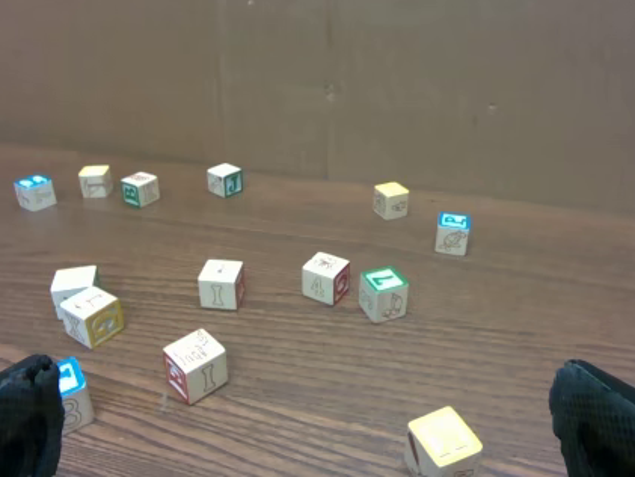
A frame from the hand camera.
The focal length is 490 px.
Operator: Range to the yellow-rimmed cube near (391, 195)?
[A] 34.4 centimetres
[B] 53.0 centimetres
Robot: B
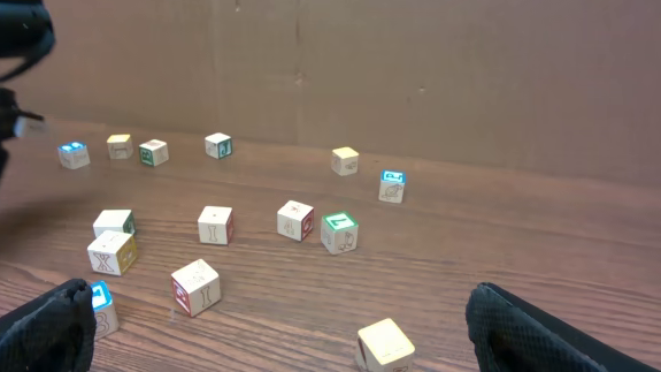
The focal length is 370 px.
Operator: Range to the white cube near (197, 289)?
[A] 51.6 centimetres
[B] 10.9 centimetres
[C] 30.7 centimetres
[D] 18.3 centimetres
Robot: C
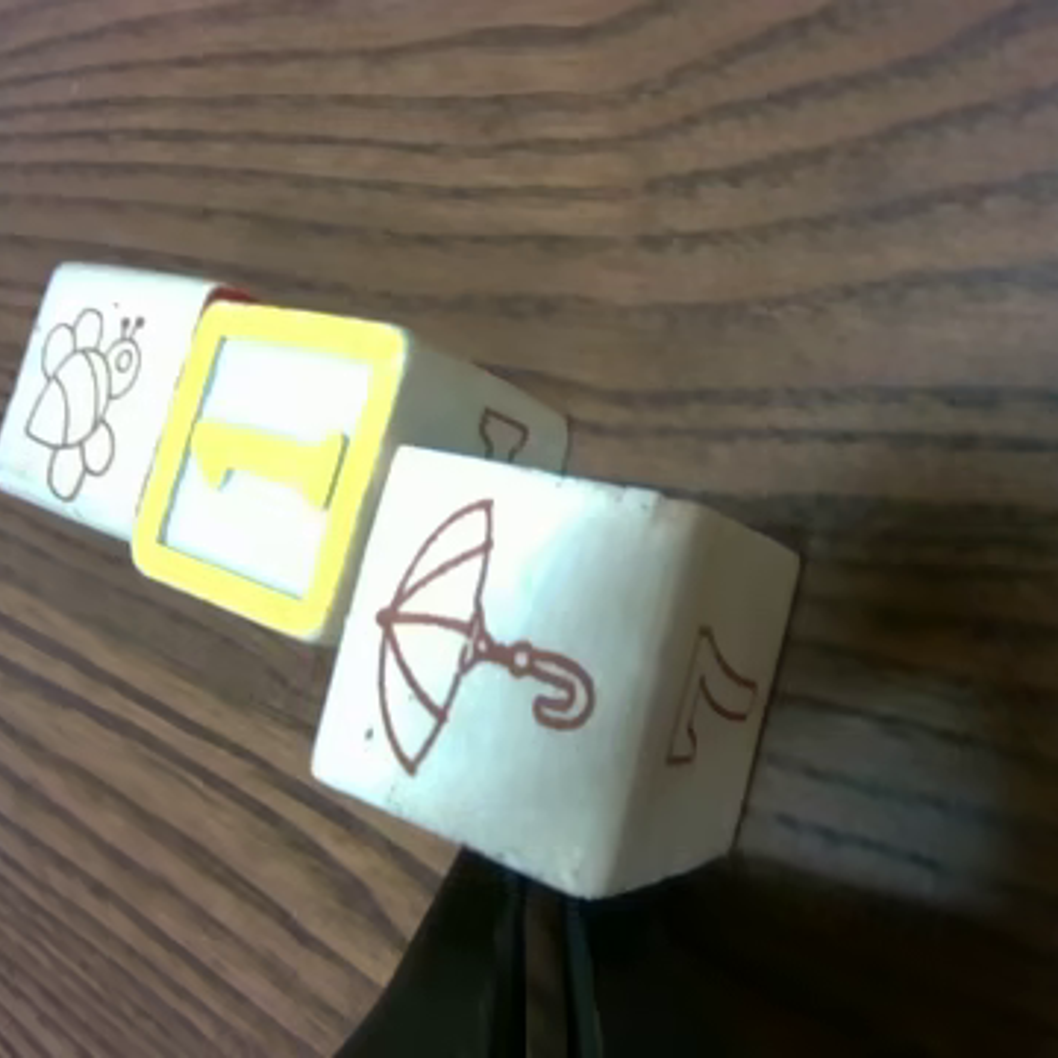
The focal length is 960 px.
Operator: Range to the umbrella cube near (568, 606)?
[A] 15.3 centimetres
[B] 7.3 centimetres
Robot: B
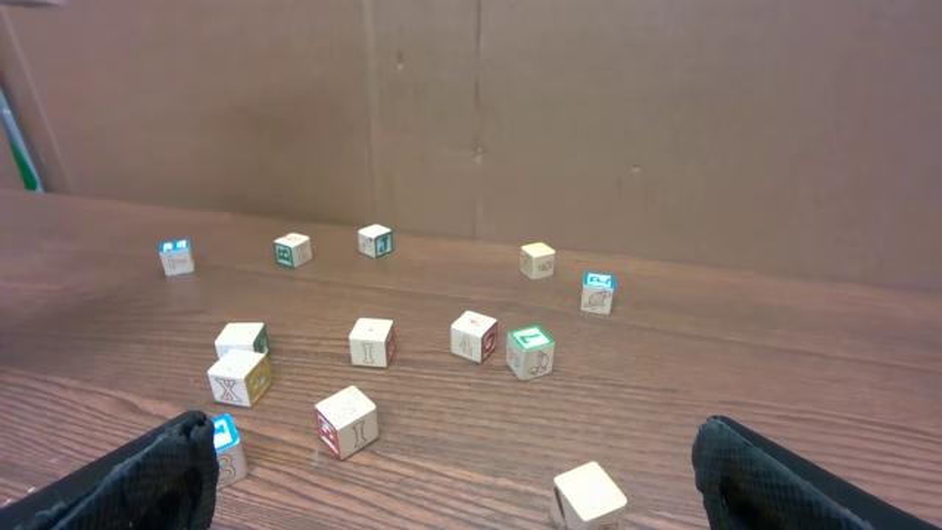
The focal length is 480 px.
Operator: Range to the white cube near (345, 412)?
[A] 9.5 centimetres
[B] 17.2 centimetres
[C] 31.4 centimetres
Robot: C
